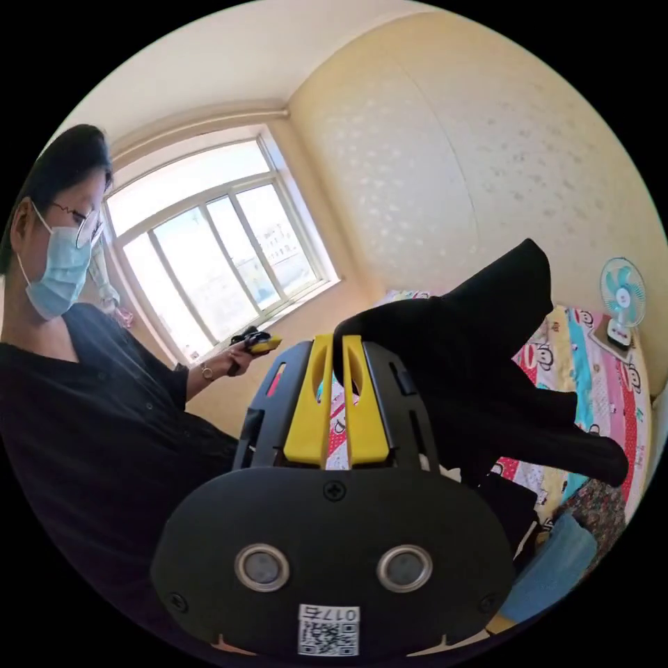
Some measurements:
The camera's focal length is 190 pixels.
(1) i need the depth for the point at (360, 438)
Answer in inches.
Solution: 2.5 in
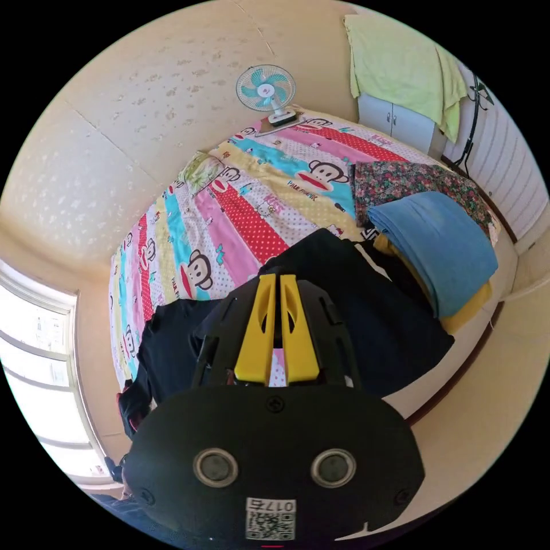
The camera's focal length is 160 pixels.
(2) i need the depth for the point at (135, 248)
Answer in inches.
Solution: 35.3 in
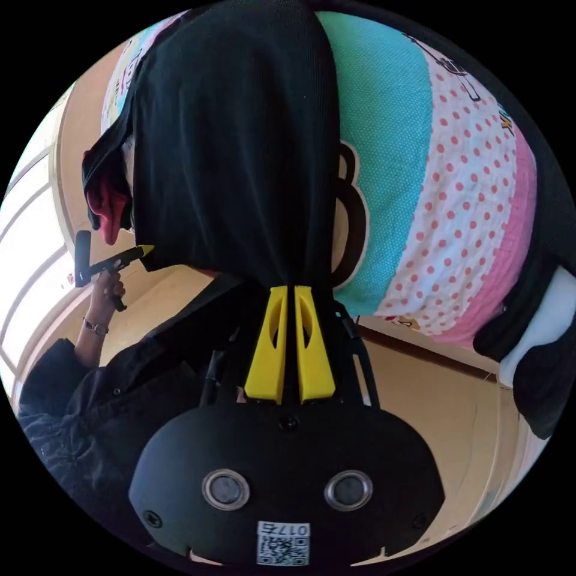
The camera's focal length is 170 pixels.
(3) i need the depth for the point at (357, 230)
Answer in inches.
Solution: 5.9 in
